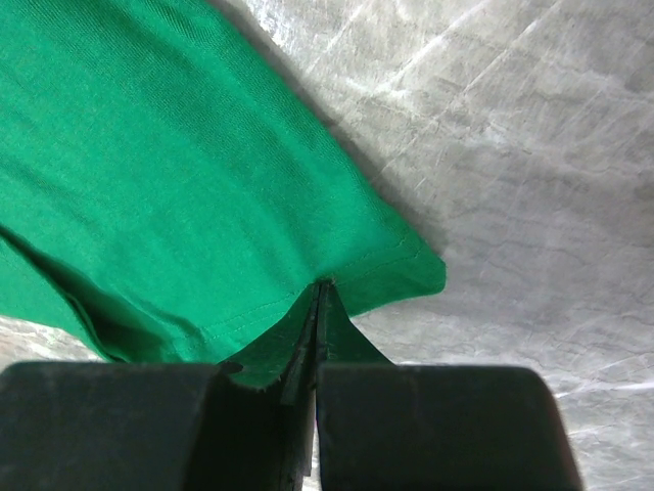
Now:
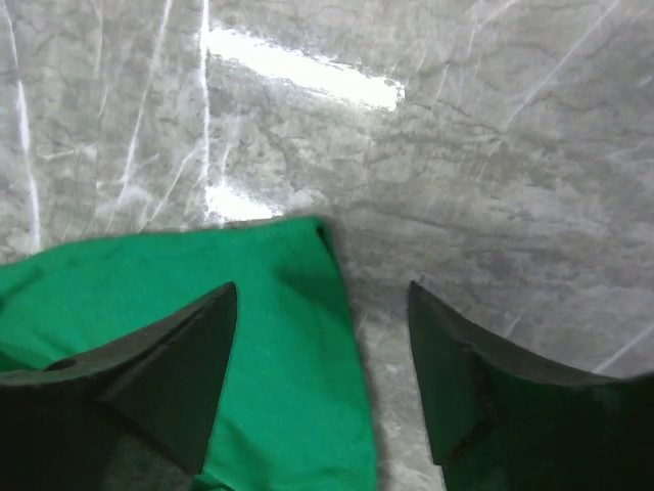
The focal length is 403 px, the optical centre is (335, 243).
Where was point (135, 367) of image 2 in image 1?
on the gripper
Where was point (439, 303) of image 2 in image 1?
on the gripper
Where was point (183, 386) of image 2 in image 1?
on the gripper
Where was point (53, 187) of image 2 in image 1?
out of view
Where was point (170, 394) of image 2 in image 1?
on the gripper
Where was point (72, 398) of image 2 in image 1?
on the gripper
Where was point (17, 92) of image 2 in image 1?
out of view
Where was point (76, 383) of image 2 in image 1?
on the gripper
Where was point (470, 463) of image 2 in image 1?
on the gripper
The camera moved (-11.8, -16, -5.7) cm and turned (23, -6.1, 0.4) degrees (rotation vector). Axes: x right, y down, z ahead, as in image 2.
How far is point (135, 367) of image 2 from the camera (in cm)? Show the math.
Same point in image 1: it moves with the camera, so can't triangulate
Depth by eye ~ 7.6 cm
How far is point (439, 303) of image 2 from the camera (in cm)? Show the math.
Same point in image 1: it moves with the camera, so can't triangulate
Depth by eye ~ 12.2 cm
